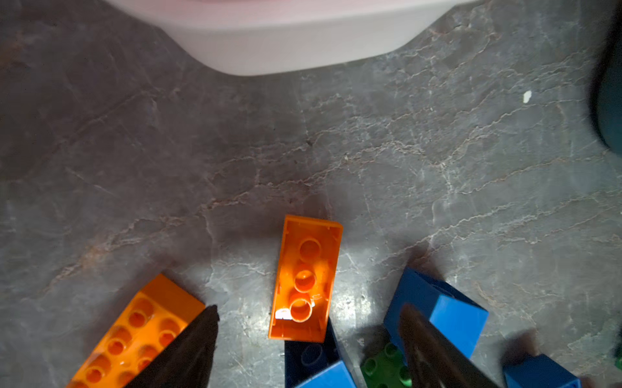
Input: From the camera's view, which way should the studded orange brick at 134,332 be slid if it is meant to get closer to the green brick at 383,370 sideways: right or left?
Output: right
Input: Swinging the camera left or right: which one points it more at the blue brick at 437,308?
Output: right
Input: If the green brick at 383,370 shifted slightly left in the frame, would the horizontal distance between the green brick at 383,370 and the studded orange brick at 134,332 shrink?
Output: yes
